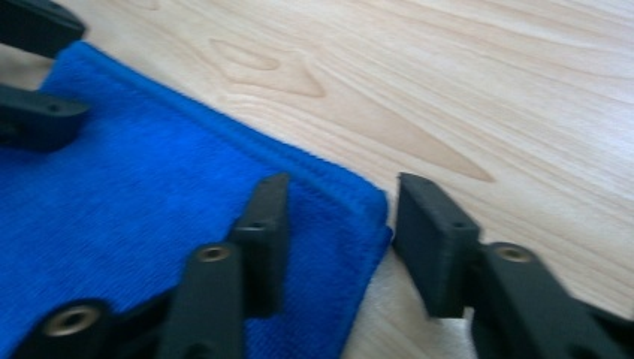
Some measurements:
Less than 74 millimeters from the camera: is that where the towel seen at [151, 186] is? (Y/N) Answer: N
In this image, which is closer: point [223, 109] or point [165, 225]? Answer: point [165, 225]
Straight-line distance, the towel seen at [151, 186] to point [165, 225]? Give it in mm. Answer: 14
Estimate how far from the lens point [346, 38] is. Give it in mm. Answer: 147
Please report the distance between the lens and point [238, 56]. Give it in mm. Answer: 145
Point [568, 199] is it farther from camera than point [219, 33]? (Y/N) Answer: N
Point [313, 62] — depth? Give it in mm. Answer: 142
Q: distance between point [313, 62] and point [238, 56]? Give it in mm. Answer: 34
